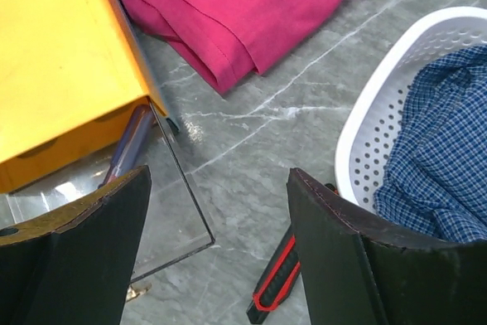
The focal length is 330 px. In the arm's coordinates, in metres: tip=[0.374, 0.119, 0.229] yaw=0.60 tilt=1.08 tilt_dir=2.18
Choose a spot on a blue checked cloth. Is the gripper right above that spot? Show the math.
Blue checked cloth: at (446, 152)
Where the gripper would land: (227, 191)
Offset right in the image ≈ 0.211 m
Offset up in the image ≈ 0.035 m
Image right, in the arm's axes = (cos(yaw), sin(yaw)) = (cos(0.60), sin(0.60)) = (0.825, 0.565)
Image up, in the arm's axes = (-sin(yaw), cos(yaw)) = (-0.565, 0.825)
Move = offset right × image right + offset up × image up = 0.211 × (0.825, 0.565) + 0.035 × (-0.565, 0.825) = (0.154, 0.148) m
Goal = tip + move = (0.374, 0.119) + (0.154, 0.148) = (0.528, 0.267) m
Length of the move = √(0.154² + 0.148²) = 0.214 m
Lined up (within 0.02 m)? 0.214 ≥ 0.02, so no
